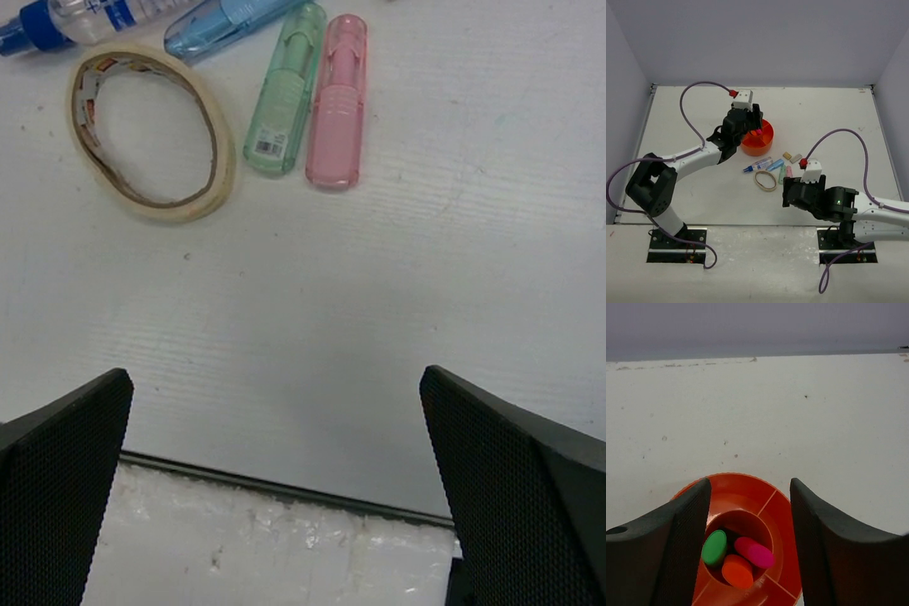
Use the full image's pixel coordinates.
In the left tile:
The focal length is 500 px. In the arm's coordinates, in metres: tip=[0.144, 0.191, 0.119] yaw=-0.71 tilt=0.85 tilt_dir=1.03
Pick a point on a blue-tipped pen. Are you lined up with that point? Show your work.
Blue-tipped pen: pixel (209, 29)
Going straight down, the gripper lands at: (318, 335)
Offset right in the picture: about -0.055 m
Offset up in the picture: about 0.158 m
Picture right, in the arm's axes = (cos(yaw), sin(yaw)) = (cos(-0.71), sin(-0.71)) = (0.758, -0.652)
Picture up, in the arm's axes = (-sin(yaw), cos(yaw)) = (0.652, 0.758)
Move = offset right * picture right + offset up * picture up = -0.055 * (0.758, -0.652) + 0.158 * (0.652, 0.758) = (0.061, 0.156) m
Target = tip + move = (0.144, 0.191) + (0.061, 0.156) = (0.205, 0.347) m
Length of the move = sqrt(0.061^2 + 0.156^2) = 0.168 m
Lined up (within 0.02 m)? 0.168 >= 0.02, so no
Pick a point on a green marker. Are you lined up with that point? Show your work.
Green marker: pixel (288, 89)
Going straight down, the gripper lands at: (318, 335)
Offset right in the picture: about -0.014 m
Offset up in the picture: about 0.125 m
Picture right, in the arm's axes = (cos(yaw), sin(yaw)) = (cos(-0.71), sin(-0.71)) = (0.758, -0.652)
Picture up, in the arm's axes = (-sin(yaw), cos(yaw)) = (0.652, 0.758)
Move = offset right * picture right + offset up * picture up = -0.014 * (0.758, -0.652) + 0.125 * (0.652, 0.758) = (0.071, 0.104) m
Target = tip + move = (0.144, 0.191) + (0.071, 0.104) = (0.215, 0.295) m
Length of the move = sqrt(0.071^2 + 0.104^2) = 0.126 m
Lined up (within 0.02 m)? 0.126 >= 0.02, so no
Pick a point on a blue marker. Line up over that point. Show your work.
Blue marker: pixel (233, 19)
Going straight down, the gripper lands at: (318, 335)
Offset right in the picture: about -0.042 m
Offset up in the picture: about 0.161 m
Picture right, in the arm's axes = (cos(yaw), sin(yaw)) = (cos(-0.71), sin(-0.71)) = (0.758, -0.652)
Picture up, in the arm's axes = (-sin(yaw), cos(yaw)) = (0.652, 0.758)
Move = offset right * picture right + offset up * picture up = -0.042 * (0.758, -0.652) + 0.161 * (0.652, 0.758) = (0.073, 0.149) m
Target = tip + move = (0.144, 0.191) + (0.073, 0.149) = (0.217, 0.340) m
Length of the move = sqrt(0.073^2 + 0.149^2) = 0.166 m
Already lined up (within 0.02 m)? 0.166 >= 0.02, so no
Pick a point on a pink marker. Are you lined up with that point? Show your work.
Pink marker: pixel (336, 101)
Going straight down, the gripper lands at: (318, 335)
Offset right in the picture: about 0.010 m
Offset up in the picture: about 0.117 m
Picture right, in the arm's axes = (cos(yaw), sin(yaw)) = (cos(-0.71), sin(-0.71)) = (0.758, -0.652)
Picture up, in the arm's axes = (-sin(yaw), cos(yaw)) = (0.652, 0.758)
Move = offset right * picture right + offset up * picture up = 0.010 * (0.758, -0.652) + 0.117 * (0.652, 0.758) = (0.084, 0.082) m
Target = tip + move = (0.144, 0.191) + (0.084, 0.082) = (0.228, 0.273) m
Length of the move = sqrt(0.084^2 + 0.082^2) = 0.117 m
Lined up (within 0.02 m)? 0.117 >= 0.02, so no
